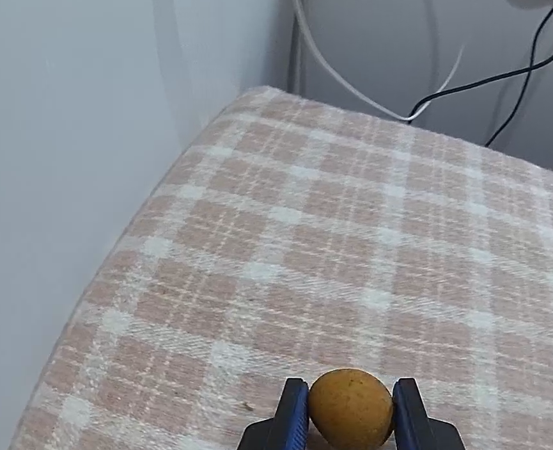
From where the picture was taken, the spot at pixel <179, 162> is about 22cm away.
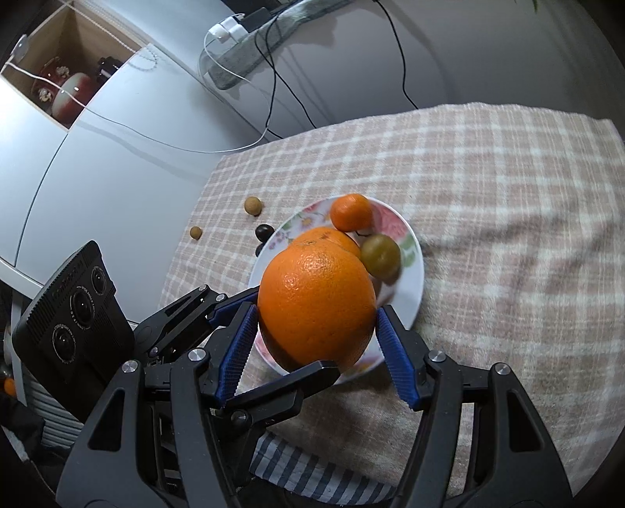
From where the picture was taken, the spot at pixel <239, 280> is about 32cm away.
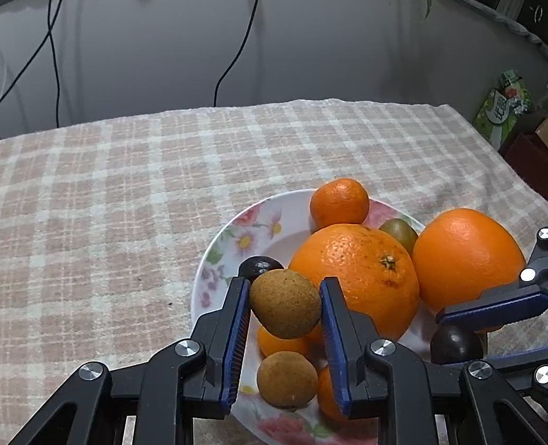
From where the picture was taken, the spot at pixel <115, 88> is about 41cm away.
